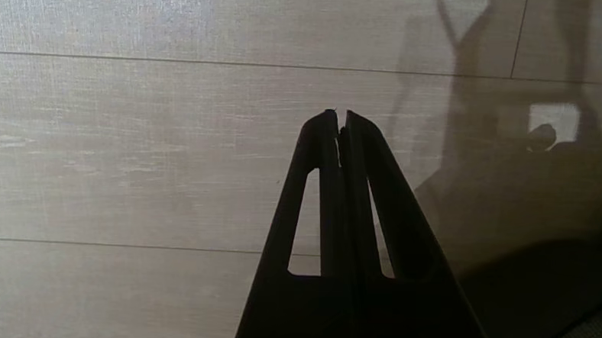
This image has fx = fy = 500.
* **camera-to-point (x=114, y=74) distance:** 0.442 meters.
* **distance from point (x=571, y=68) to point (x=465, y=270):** 0.226 meters.
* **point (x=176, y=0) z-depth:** 0.416 meters.
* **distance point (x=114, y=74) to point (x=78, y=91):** 0.039 meters.
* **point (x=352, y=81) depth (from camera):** 0.445 meters.
